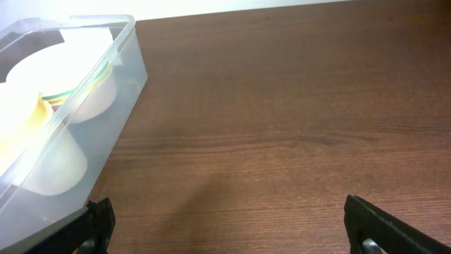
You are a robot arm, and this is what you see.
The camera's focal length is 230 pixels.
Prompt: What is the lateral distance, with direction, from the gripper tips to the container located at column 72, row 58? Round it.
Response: My estimate is 9 inches left.

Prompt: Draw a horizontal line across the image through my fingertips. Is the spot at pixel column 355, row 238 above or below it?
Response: In the image, the spot at pixel column 355, row 238 is below the fingertips.

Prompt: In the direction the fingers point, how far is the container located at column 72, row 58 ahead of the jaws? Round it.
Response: 10 inches.

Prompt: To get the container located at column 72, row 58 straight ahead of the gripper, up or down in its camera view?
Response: Up, as the camera sees it.

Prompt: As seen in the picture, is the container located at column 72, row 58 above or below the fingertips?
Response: The container located at column 72, row 58 appears above the fingertips in the picture.

